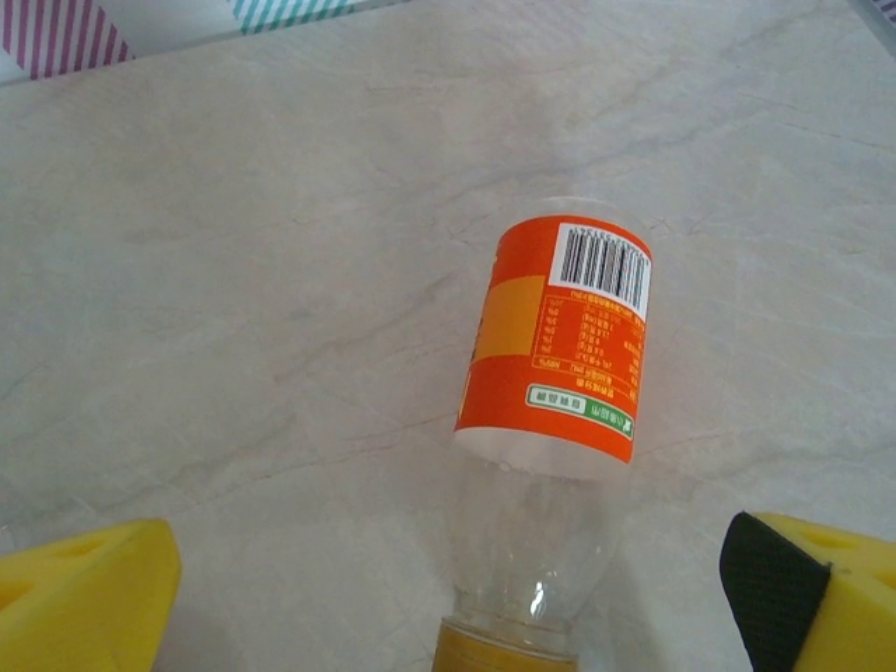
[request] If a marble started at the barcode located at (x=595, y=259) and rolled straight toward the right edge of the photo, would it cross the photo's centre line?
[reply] No.
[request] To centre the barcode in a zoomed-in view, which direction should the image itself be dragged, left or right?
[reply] Left.
